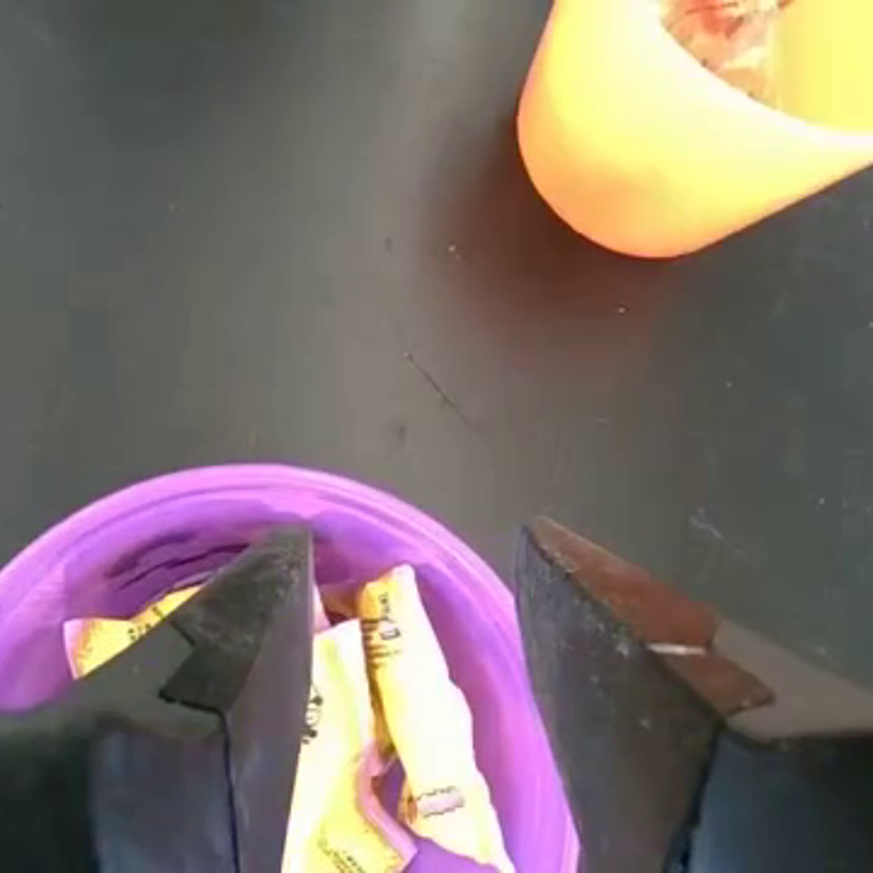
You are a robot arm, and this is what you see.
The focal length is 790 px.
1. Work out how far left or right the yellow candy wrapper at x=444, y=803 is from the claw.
1.6 centimetres right
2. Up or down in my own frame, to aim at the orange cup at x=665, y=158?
up
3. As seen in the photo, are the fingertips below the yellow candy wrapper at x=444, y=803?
no
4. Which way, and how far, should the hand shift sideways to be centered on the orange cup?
9.7 centimetres right
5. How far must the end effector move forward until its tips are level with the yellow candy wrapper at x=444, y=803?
about 5.3 centimetres
